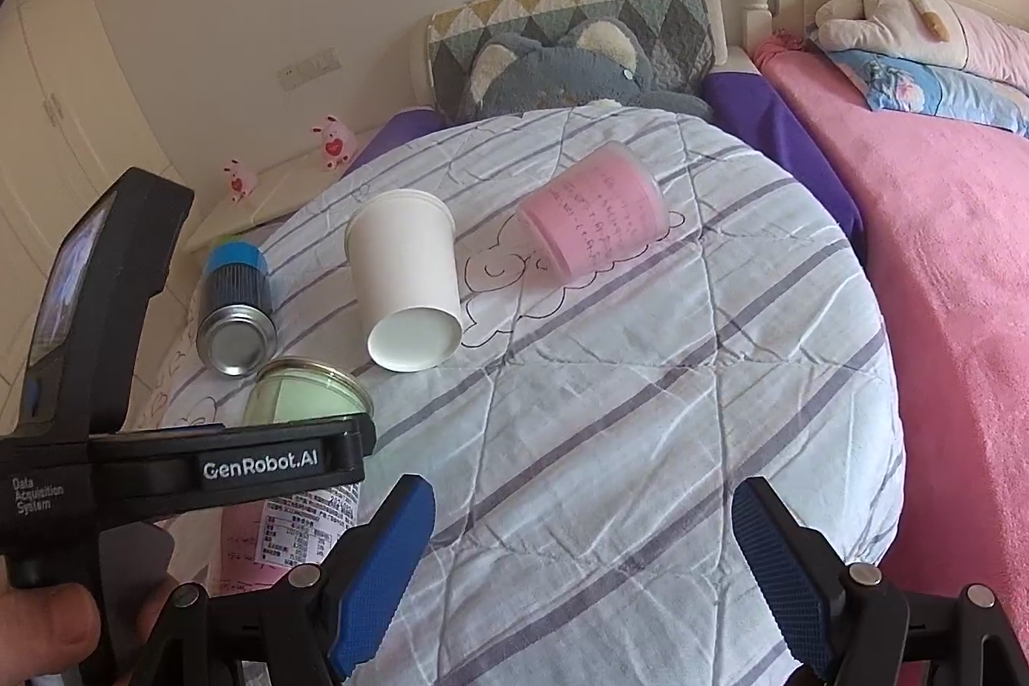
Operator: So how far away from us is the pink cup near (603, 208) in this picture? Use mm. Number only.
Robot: 230
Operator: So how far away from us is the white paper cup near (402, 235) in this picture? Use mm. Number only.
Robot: 234
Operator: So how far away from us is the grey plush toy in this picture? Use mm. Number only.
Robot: 803
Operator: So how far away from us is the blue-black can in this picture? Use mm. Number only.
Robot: 251
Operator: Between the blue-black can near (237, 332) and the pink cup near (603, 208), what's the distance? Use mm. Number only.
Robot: 256
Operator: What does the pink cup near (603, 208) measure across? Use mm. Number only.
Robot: 72
